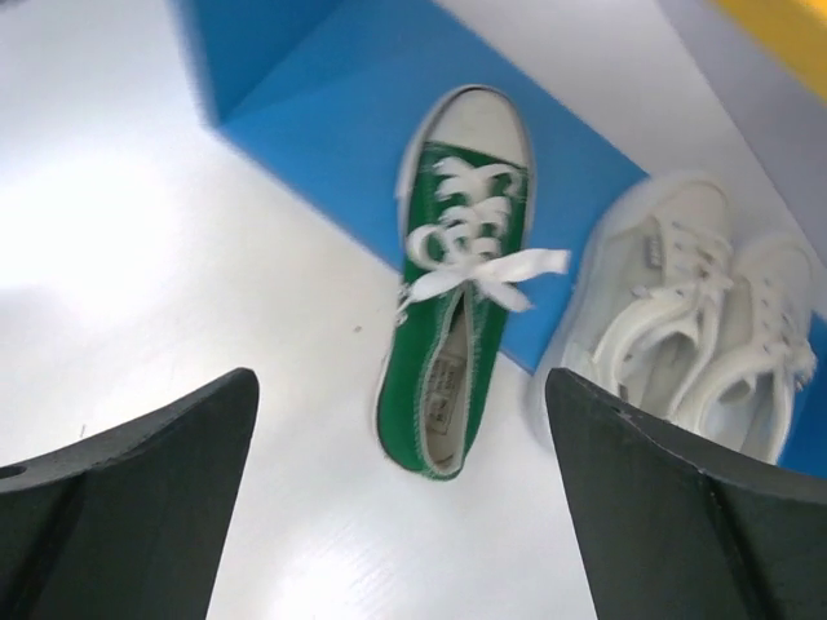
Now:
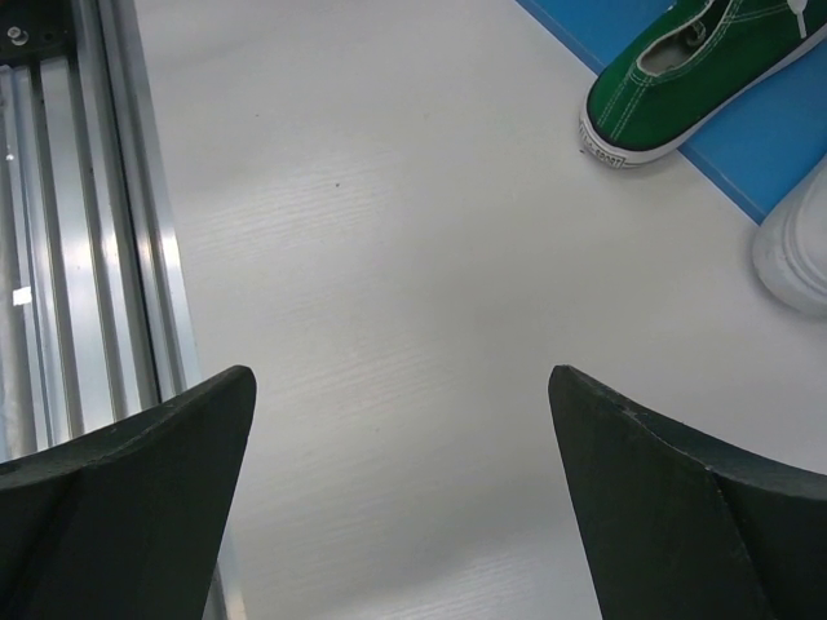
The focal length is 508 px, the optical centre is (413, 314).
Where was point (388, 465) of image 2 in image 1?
out of view
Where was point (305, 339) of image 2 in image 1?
out of view
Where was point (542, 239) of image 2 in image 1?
[335, 439]
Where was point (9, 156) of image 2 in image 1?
out of view
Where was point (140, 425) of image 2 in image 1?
on the gripper
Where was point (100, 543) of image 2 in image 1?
on the gripper
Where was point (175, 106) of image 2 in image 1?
out of view
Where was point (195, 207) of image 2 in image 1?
out of view
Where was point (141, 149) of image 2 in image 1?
out of view
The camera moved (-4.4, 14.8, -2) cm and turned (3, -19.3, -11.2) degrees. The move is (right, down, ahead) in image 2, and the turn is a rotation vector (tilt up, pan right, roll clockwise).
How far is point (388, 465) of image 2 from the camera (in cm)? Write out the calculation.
Match in image 1: out of view, so can't triangulate
Depth ≈ 31.1 cm
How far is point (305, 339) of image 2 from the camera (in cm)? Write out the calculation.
Match in image 1: out of view, so can't triangulate
Depth ≈ 33.2 cm
